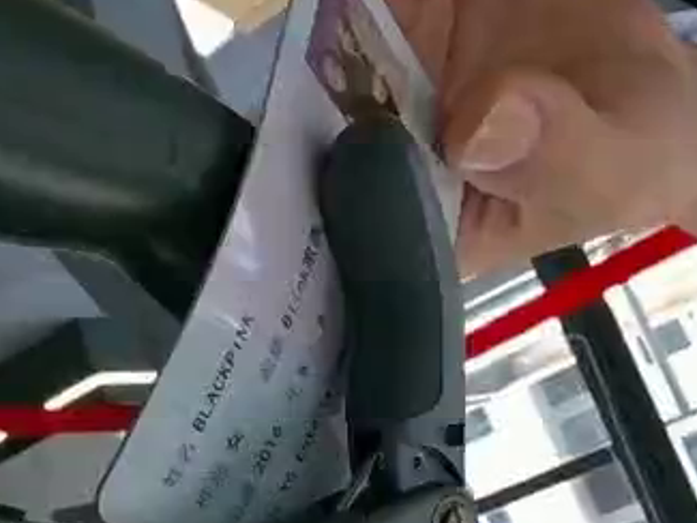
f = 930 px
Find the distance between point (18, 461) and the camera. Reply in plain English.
Depth: 321 cm.
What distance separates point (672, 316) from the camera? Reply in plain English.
Point (672, 316) sits about 327 cm away.
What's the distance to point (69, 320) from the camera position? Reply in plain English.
Maybe 311 cm.
